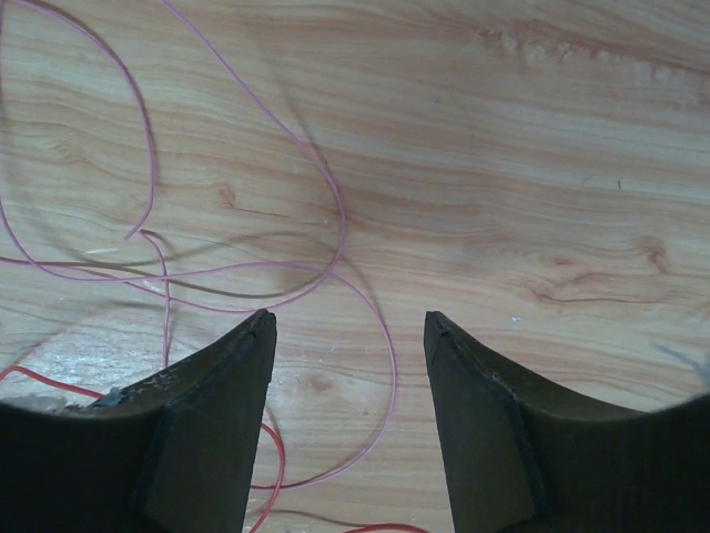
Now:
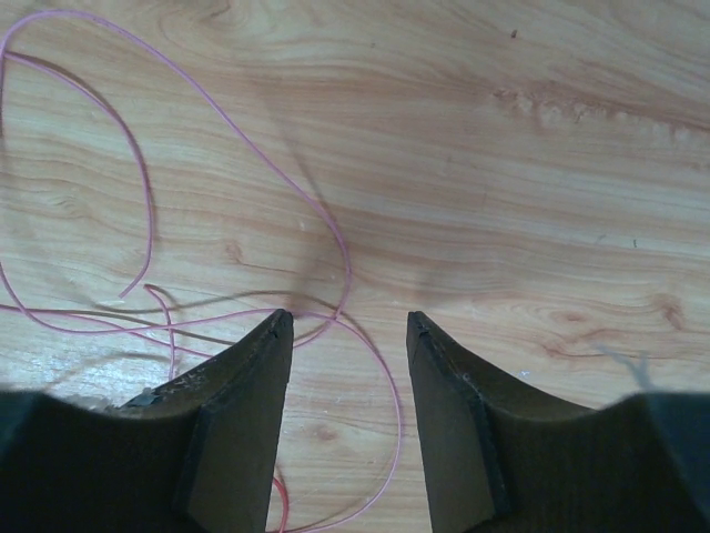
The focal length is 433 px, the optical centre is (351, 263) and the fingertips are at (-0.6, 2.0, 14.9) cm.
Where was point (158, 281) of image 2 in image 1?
[153, 227]
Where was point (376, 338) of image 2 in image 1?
[370, 283]
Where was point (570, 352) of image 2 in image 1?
[559, 297]
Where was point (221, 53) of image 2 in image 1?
out of view
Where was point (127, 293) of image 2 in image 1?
[122, 240]
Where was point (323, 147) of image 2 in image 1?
[313, 87]
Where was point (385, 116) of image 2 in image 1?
[374, 55]
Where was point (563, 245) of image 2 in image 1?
[549, 187]
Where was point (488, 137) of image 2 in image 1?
[474, 76]
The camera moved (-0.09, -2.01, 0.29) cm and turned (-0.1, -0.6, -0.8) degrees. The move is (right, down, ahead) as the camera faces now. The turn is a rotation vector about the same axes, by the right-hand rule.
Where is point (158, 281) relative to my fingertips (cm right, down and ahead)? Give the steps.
Match in image 1: (153, 227)
Lens distortion: small
With the camera's turn undone = (153, 227) rotated by (0.1, 0.6, 0.8) degrees = (159, 224)
Parallax in y = 224 − 281 = -57 px
Pixels from centre = 224 − 263 = -39 px
Depth = (focal length × move down − pixels from centre × move ahead) / parallax = (433 × (-2.01) − (-39) × 0.29) / (-57) = (-870.33 − (-11.31)) / (-57) = -859.02 / (-57) = 15.1 cm
Right of the camera = (x − centre x) × depth / focal length = (158 − 351) × 15.1 / 433 = -6.7 cm
Down from the camera = (y − centre y) × depth / focal length = (281 − 263) × 15.1 / 433 = 0.6 cm
Offset = (right, down, depth) − fingertips = (-6.7, 0.6, 15.1) − (-0.6, 2.0, 14.9) = (-6.1, -1.4, 0.2) cm
Between the fingers? no
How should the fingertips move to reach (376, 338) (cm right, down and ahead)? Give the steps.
Match in image 1: (370, 283)
Lens distortion: small
With the camera's turn undone = (370, 283) rotated by (0.1, 0.6, 0.8) degrees = (374, 283)
Parallax in y = 283 − 338 = -55 px
Pixels from centre = 283 − 263 = 20 px
Depth = (focal length × move down − pixels from centre × move ahead) / parallax = (433 × (-2.01) − 20 × 0.29) / (-55) = (-870.33 − 5.8) / (-55) = -876.13 / (-55) = 15.9 cm
Right of the camera = (x − centre x) × depth / focal length = (376 − 351) × 15.9 / 433 = 0.9 cm
Down from the camera = (y − centre y) × depth / focal length = (338 − 263) × 15.9 / 433 = 2.8 cm
Offset = (right, down, depth) − fingertips = (0.9, 2.8, 15.9) − (-0.6, 2.0, 14.9) = (1.5, 0.8, 1.0) cm
Between the fingers? maybe
